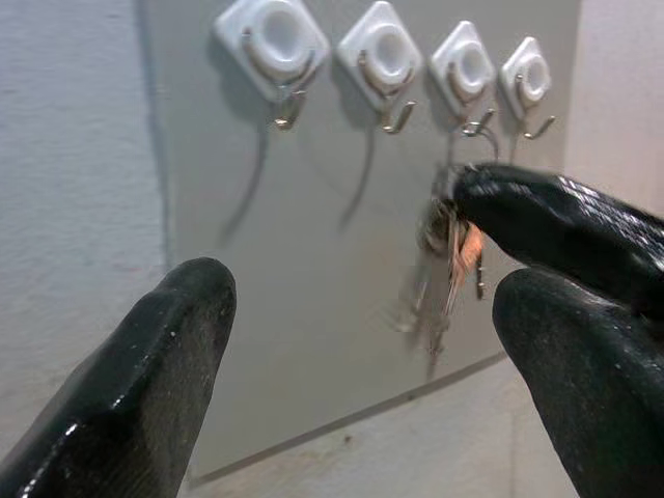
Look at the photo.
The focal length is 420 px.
Judging by eye, point (218, 346) is 9.2 cm from the camera.
Judging by eye, point (413, 436) is 29.5 cm from the camera.
Judging by eye, point (360, 425) is 26.7 cm from the camera.
Judging by eye, point (315, 280) is 22.5 cm from the camera.
